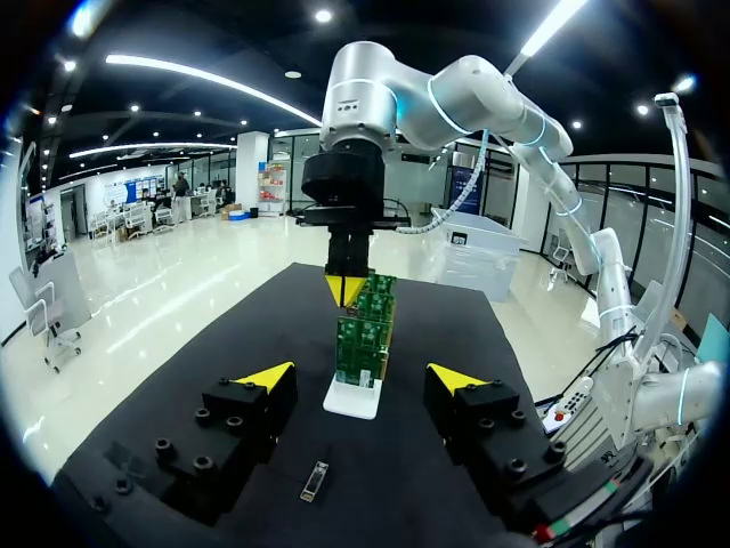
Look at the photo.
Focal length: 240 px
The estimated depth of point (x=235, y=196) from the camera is 5.66 m.
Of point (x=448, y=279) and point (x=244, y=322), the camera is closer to point (x=244, y=322).
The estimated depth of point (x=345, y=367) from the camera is 0.32 m.
